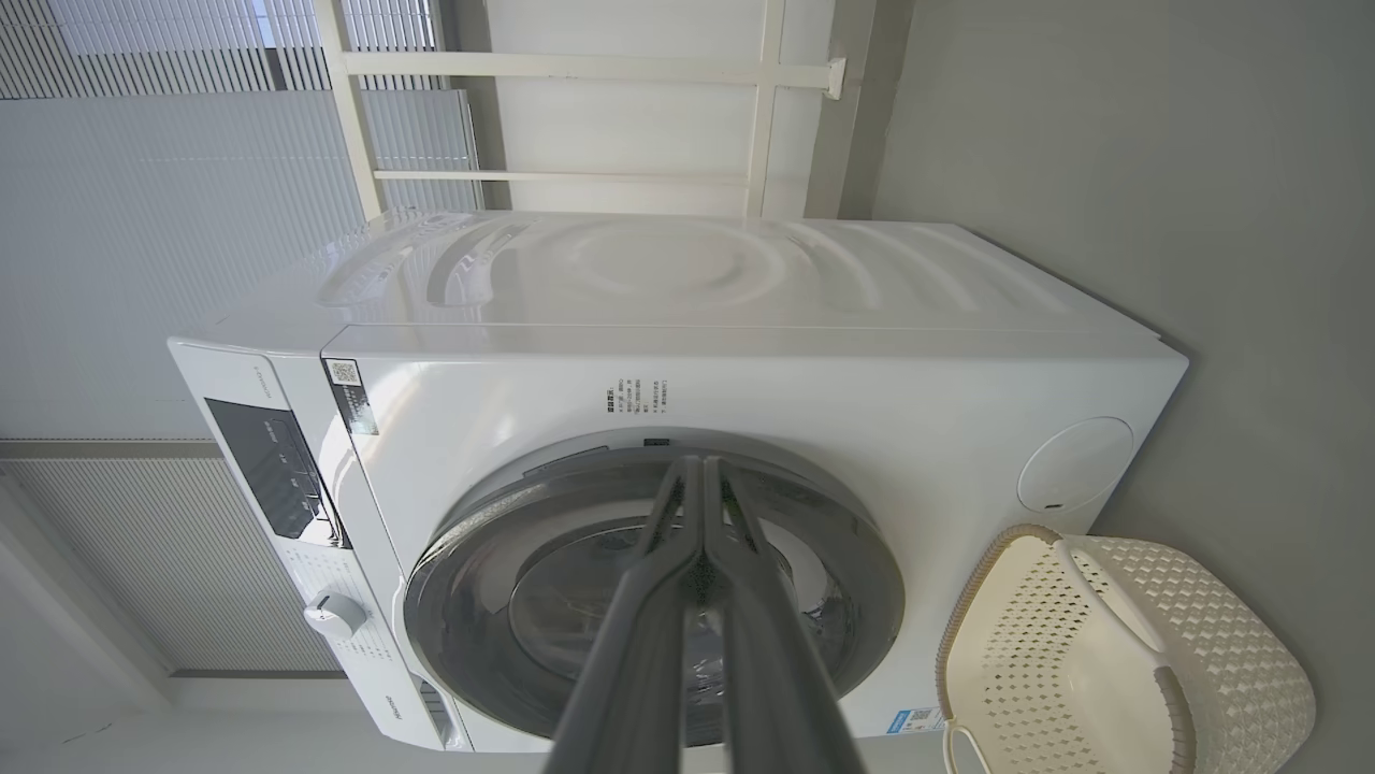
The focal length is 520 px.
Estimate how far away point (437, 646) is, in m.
0.464
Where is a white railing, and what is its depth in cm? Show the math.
Position in the image: (761, 73)
Endpoints: (337, 109), (772, 109)
Span in the image = 772 - 337 = 435 px
Real span: about 79.4 cm
Depth = focal length * real span / span in the image = 520 * 79.4 / 435 = 94.9 cm
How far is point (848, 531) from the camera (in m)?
0.409
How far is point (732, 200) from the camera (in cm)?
112.2
